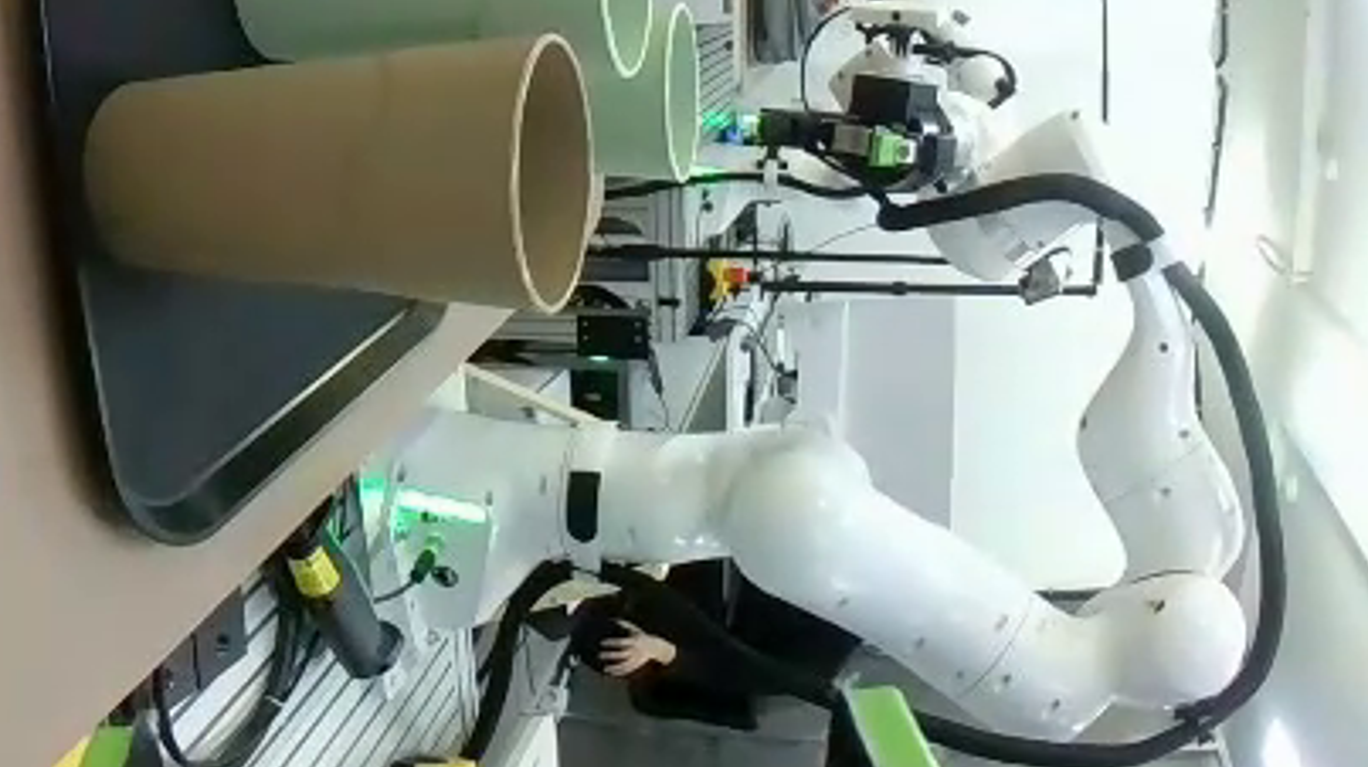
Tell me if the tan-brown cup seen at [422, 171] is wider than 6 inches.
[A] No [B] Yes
A
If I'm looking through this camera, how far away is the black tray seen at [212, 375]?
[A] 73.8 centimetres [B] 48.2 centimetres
B
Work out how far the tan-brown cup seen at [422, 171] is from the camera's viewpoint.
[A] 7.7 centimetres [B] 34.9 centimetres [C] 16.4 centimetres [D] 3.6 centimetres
B
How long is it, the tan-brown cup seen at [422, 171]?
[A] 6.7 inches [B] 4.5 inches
A
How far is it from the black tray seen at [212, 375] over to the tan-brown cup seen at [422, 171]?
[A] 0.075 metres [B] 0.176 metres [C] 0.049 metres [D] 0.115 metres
B
